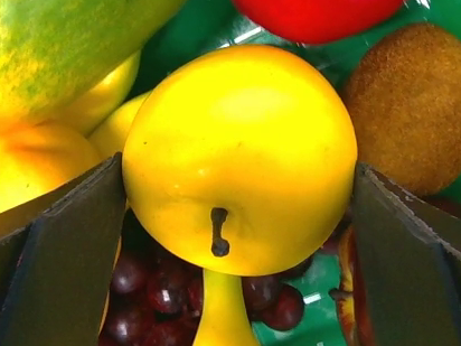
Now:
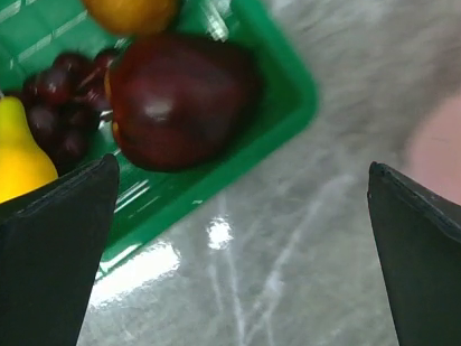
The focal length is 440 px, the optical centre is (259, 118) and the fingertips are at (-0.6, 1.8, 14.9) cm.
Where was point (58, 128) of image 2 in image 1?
[275, 295]
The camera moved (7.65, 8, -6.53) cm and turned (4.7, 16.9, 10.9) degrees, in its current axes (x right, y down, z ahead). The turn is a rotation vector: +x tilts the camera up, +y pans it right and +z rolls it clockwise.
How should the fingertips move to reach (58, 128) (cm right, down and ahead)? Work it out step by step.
Match in image 1: (275, 295)
Lens distortion: small
Corrected for the turn = (275, 295) rotated by (-4.7, -16.9, -10.9) degrees = (181, 349)
Disparity in y = 349 - 128 = 221 px
Pixels from centre = 349 - 118 = 231 px
Depth = (focal length * move down - pixels from centre * move ahead) / disparity = (440 * 8 - 231 * (-6.53)) / 221 = (3520 - (-1508.43)) / 221 = 5028.43 / 221 = 22.8 cm
Right of the camera = (x - centre x) * depth / focal length = (58 - 259) * 22.8 / 440 = -10.4 cm
Down from the camera = (y - centre y) * depth / focal length = (128 - 118) * 22.8 / 440 = 0.5 cm
Offset = (right, down, depth) - fingertips = (-10.4, 0.5, 22.8) - (-0.6, 1.8, 14.9) = (-9.8, -1.3, 7.9) cm
Between the fingers? no
